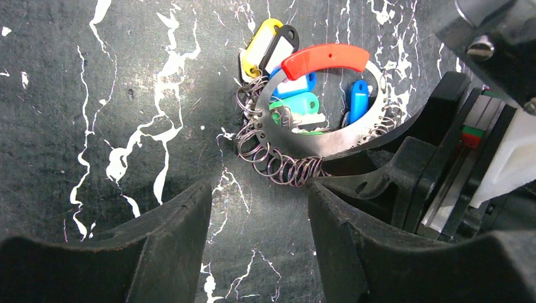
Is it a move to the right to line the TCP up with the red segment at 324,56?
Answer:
yes
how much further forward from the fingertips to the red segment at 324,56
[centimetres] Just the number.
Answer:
10.3
